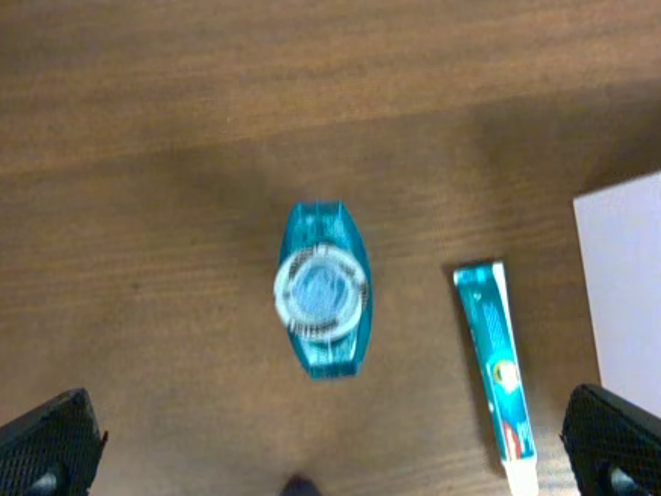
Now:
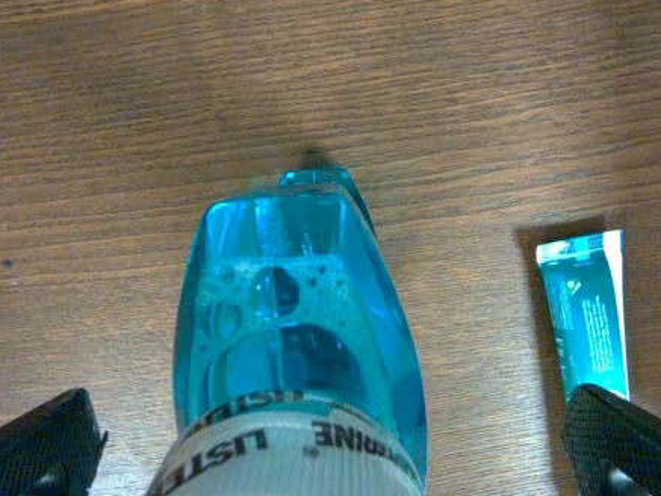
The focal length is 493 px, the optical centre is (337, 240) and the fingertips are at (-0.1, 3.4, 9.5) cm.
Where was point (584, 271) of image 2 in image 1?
[483, 288]
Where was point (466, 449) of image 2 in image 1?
[421, 414]
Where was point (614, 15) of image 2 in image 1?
[487, 148]
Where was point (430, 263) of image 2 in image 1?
[392, 285]
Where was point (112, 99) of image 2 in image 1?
[209, 191]
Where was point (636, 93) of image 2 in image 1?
[503, 187]
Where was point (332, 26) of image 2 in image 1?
[333, 153]
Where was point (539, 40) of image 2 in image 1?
[447, 160]
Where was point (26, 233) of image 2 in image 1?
[149, 268]
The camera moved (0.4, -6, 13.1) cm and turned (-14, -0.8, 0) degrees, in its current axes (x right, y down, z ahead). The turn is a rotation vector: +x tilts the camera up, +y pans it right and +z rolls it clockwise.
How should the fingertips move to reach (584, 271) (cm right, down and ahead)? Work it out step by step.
Match in image 1: (483, 288)
Lens distortion: small
Corrected for the turn = (483, 288) rotated by (14, 0.8, 0) degrees = (491, 167)
Parallax in y = 167 − 271 = -104 px
Pixels from centre = 167 − 240 = -73 px
Depth = (focal length × move down − pixels from centre × move ahead) ÷ parallax = (493 × (-6) − (-73) × 13.1) ÷ (-104) = (-2958 − (-956.3)) ÷ (-104) = -2001.7 ÷ (-104) = 19.2 cm
Right of the camera = (x − centre x) × depth ÷ focal length = (584 − 337) × 19.2 ÷ 493 = 9.6 cm
Down from the camera = (y − centre y) × depth ÷ focal length = (271 − 240) × 19.2 ÷ 493 = 1.2 cm
Offset = (right, down, depth) − fingertips = (9.6, 1.2, 19.2) − (-0.1, 3.4, 9.5) = (9.7, -2.2, 9.7) cm
Between the fingers? no
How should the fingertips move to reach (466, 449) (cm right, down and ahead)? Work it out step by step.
Match in image 1: (421, 414)
Lens distortion: small
Corrected for the turn = (421, 414) rotated by (14, 0.8, 0) degrees = (423, 287)
Parallax in y = 287 − 449 = -162 px
Pixels from centre = 287 − 240 = 47 px
Depth = (focal length × move down − pixels from centre × move ahead) ÷ parallax = (493 × (-6) − 47 × 13.1) ÷ (-162) = (-2958 − 615.7) ÷ (-162) = -3573.7 ÷ (-162) = 22.1 cm
Right of the camera = (x − centre x) × depth ÷ focal length = (466 − 337) × 22.1 ÷ 493 = 5.8 cm
Down from the camera = (y − centre y) × depth ÷ focal length = (449 − 240) × 22.1 ÷ 493 = 9.4 cm
Offset = (right, down, depth) − fingertips = (5.8, 9.4, 22.1) − (-0.1, 3.4, 9.5) = (5.9, 6.0, 12.6) cm
Between the fingers? no
